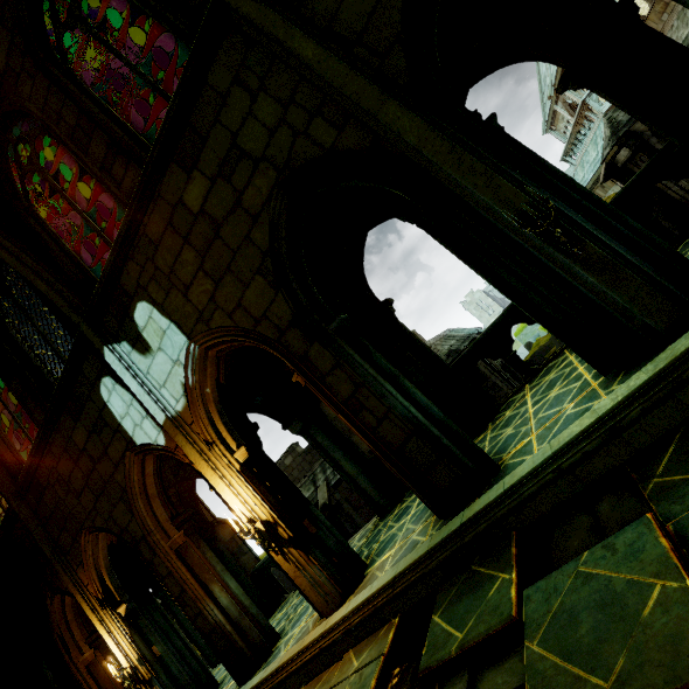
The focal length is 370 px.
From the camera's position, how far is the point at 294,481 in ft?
74.1

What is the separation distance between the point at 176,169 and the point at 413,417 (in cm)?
528

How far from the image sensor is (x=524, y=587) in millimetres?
3059

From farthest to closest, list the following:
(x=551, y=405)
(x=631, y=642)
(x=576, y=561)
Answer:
(x=551, y=405) → (x=576, y=561) → (x=631, y=642)

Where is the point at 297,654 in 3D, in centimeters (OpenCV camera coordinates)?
(-69, 448, 525)

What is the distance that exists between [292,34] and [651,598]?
6342mm

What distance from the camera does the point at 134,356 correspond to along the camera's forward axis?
700cm

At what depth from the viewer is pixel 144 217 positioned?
640 centimetres

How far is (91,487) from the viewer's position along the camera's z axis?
8.17 metres

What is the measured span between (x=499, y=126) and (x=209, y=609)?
30.7 ft

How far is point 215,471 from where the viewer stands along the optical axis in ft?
20.9

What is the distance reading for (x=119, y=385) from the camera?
730 centimetres

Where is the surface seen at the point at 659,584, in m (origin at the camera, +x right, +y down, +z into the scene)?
(1.71, 1.31, 2.00)

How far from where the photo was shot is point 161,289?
6480 millimetres

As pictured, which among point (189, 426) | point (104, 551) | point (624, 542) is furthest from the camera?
point (104, 551)

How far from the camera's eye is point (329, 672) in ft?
15.6

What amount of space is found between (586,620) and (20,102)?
11.3 m

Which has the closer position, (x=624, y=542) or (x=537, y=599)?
(x=624, y=542)

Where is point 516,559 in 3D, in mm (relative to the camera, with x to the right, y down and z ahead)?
(1550, 1949, 3318)

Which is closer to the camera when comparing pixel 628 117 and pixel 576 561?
pixel 576 561

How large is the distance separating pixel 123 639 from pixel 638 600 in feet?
35.6

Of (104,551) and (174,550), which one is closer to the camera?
(174,550)

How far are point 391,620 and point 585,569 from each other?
109 inches
